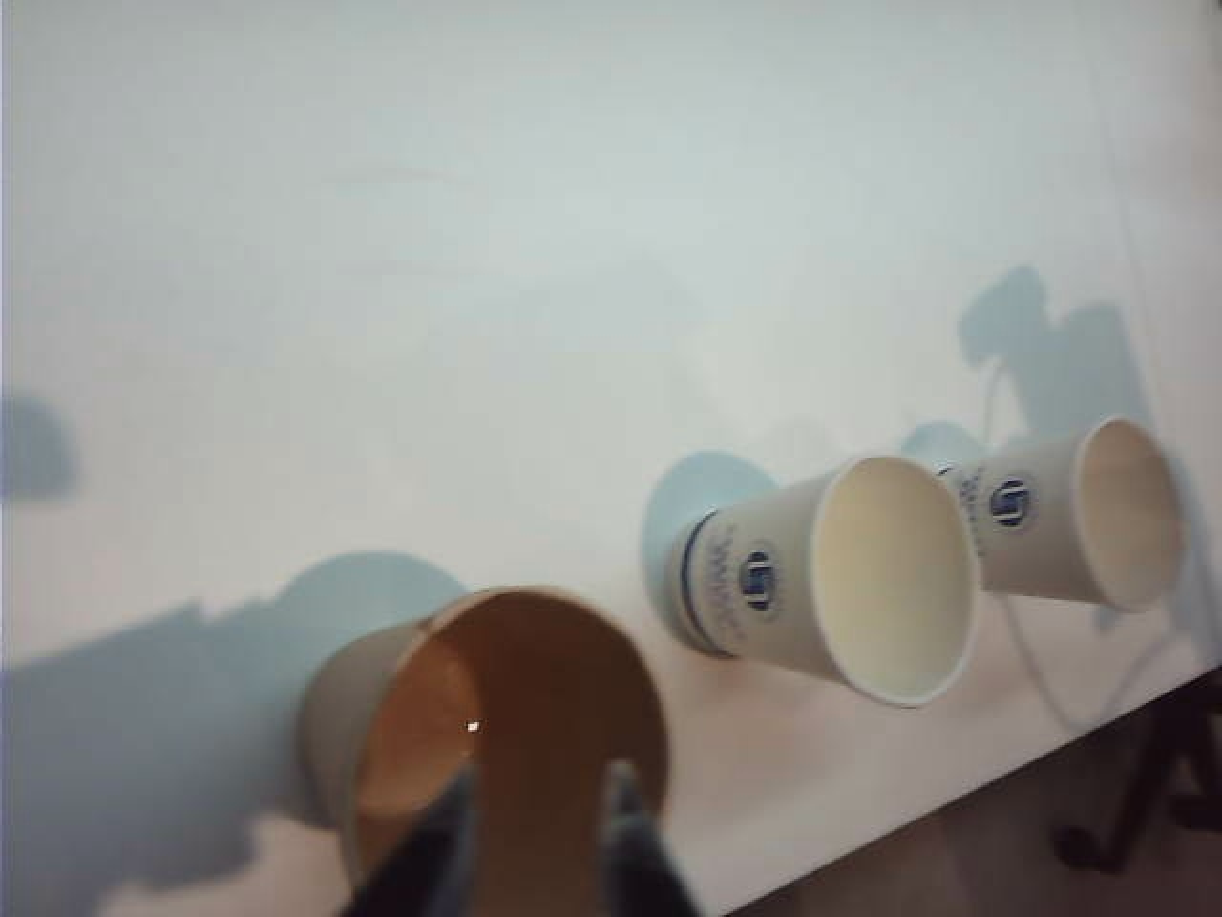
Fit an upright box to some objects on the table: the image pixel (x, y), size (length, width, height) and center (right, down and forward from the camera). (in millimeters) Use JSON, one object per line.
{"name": "white paper cup", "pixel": [862, 575], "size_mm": [69, 67, 86], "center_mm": [62, 40, 289]}

